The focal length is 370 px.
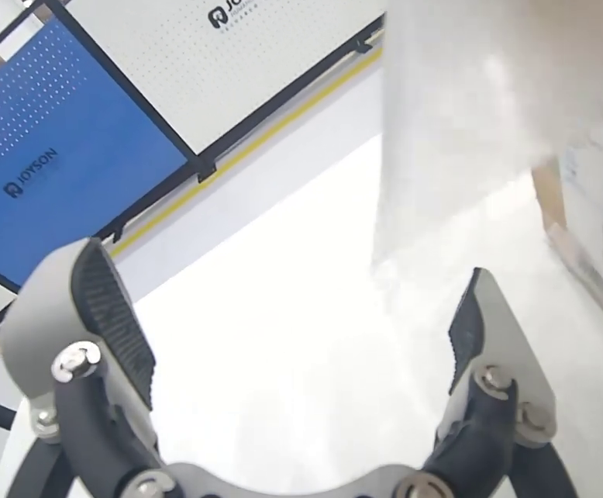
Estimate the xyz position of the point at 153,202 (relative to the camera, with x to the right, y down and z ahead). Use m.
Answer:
(-0.935, -0.297, 2.301)

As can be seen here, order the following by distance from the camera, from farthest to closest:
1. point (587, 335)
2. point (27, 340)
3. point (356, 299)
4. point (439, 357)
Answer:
1. point (356, 299)
2. point (439, 357)
3. point (587, 335)
4. point (27, 340)

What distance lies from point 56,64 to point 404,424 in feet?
7.468

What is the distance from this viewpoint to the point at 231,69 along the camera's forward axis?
6.649 ft

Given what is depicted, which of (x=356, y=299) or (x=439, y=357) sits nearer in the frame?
(x=439, y=357)

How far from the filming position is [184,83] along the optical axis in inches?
78.43

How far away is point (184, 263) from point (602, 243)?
1697mm

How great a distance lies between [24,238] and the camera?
2156 mm

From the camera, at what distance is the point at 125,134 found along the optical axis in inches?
79.93

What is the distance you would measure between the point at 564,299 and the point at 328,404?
0.361 ft

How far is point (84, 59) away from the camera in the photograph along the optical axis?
1789 millimetres

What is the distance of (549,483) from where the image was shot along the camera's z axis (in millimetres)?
73

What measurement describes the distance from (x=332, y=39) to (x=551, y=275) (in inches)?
89.87

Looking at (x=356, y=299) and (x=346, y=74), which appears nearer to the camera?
(x=356, y=299)

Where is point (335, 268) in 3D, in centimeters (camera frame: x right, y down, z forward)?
(2.2, 1.2, 23.0)

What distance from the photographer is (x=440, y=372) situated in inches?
6.25

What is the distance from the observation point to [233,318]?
25.0 centimetres

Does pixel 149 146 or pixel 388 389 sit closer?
pixel 388 389

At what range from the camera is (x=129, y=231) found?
231.8cm

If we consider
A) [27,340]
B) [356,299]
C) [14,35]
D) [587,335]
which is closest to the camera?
[27,340]

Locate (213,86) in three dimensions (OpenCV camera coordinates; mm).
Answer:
(-489, -907, 2045)

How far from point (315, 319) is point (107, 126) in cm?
219.3

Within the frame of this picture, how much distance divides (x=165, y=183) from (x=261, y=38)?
99.7cm
